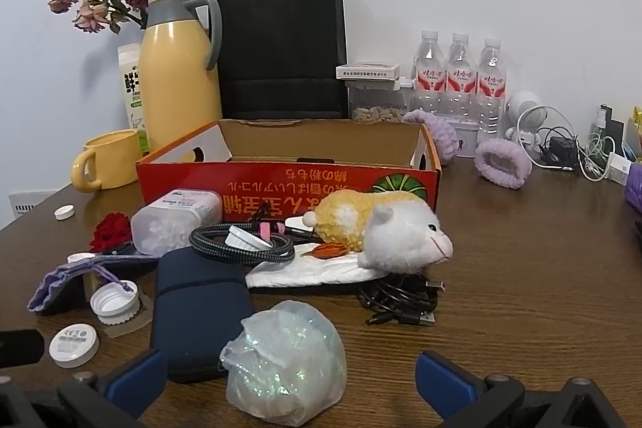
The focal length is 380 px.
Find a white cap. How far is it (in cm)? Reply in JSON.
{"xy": [73, 347], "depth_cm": 24.2}
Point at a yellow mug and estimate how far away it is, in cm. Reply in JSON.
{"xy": [112, 152], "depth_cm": 53.1}
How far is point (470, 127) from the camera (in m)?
0.585
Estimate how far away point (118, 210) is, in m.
0.480
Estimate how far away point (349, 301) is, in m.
0.292
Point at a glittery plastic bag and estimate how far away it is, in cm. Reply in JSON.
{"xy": [284, 363], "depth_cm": 17.3}
